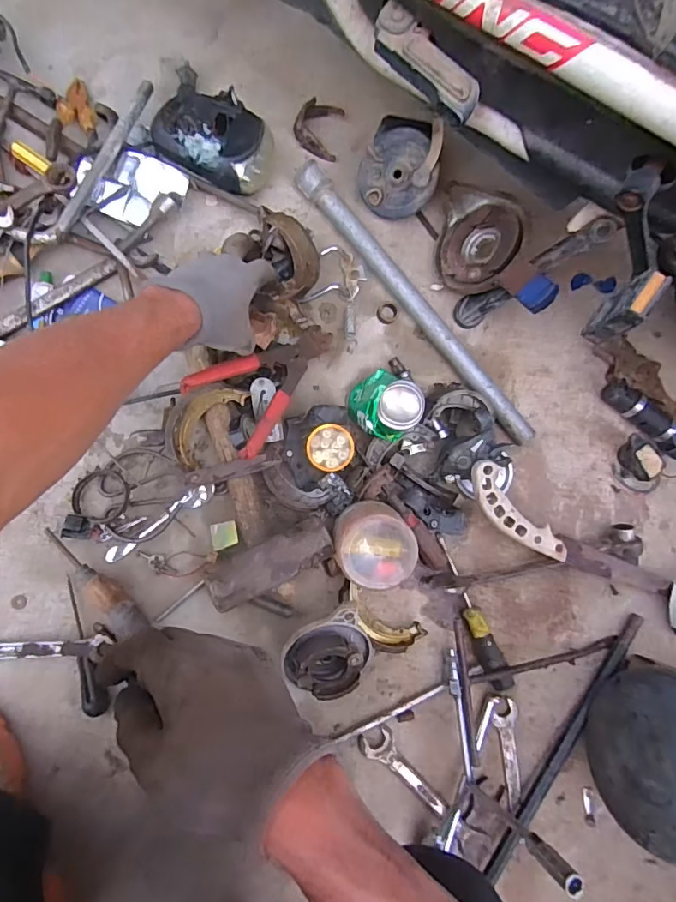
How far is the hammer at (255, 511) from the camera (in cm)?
54.9
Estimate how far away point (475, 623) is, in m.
0.58
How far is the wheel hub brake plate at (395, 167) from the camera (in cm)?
59.5
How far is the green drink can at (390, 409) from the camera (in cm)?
57.4
